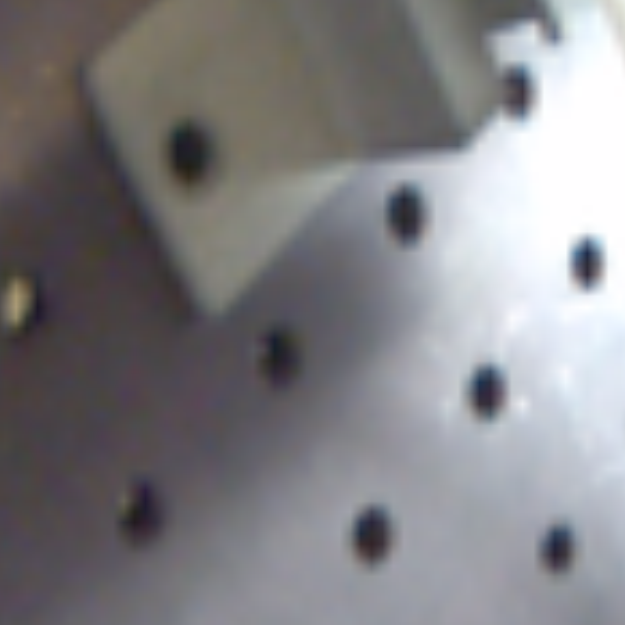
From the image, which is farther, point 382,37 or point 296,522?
point 296,522

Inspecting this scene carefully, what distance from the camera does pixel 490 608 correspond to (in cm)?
17.0

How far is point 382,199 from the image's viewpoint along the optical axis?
0.159 meters

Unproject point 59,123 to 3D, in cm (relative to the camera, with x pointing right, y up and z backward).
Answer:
(-3.1, 1.7, -13.7)

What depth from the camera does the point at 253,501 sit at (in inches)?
5.95

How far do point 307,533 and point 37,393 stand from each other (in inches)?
1.60

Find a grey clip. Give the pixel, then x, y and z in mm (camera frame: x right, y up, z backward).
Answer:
(307, 37), at (-1, 27, -147)

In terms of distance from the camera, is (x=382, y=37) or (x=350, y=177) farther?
(x=350, y=177)

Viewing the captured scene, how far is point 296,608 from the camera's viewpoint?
15.5cm

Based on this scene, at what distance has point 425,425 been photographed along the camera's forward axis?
0.163 meters

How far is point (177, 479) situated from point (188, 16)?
4.4 centimetres

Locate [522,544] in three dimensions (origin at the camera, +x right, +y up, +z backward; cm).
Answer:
(3.2, -2.7, -17.3)

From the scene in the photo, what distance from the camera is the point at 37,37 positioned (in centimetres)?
13.5

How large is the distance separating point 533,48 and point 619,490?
0.186 feet

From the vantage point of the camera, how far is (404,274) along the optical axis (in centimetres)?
16.1

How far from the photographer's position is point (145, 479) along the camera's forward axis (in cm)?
14.6

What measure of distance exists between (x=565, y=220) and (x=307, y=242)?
0.150 feet
